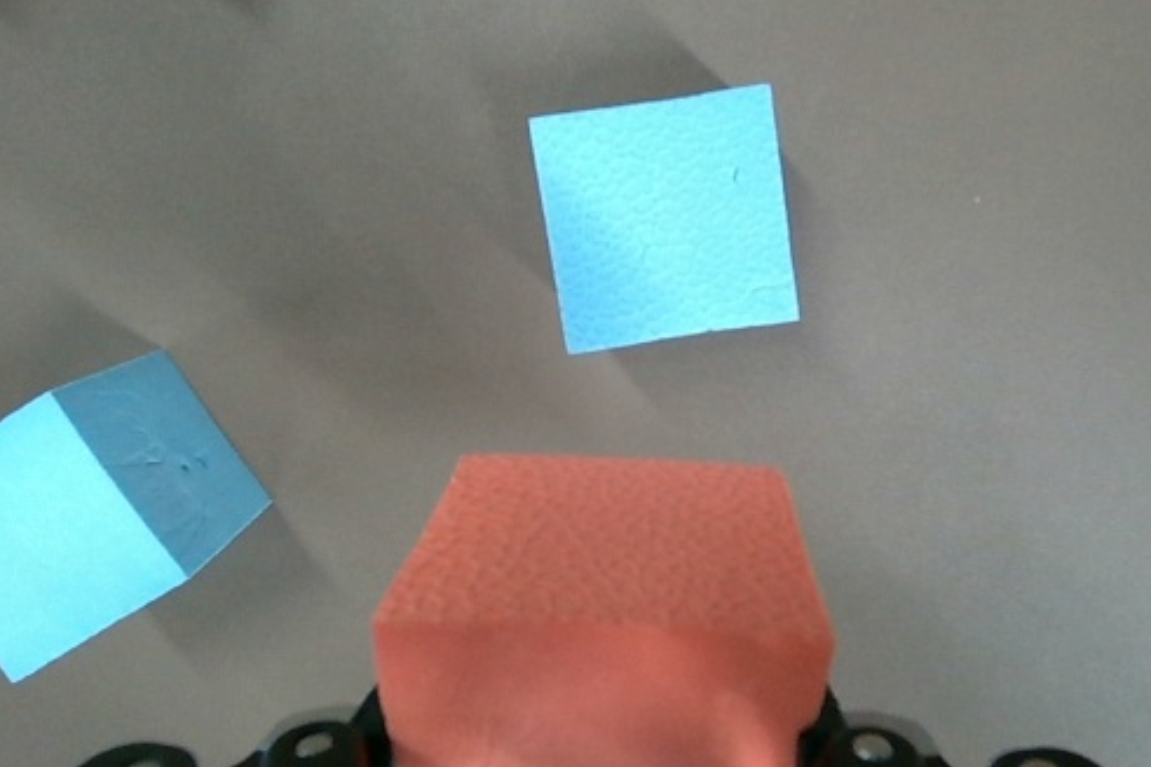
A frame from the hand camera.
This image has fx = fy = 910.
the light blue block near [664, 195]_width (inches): 2.3
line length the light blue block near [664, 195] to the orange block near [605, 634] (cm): 13.1
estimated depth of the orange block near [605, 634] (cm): 11.4
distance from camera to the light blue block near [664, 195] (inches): 8.8
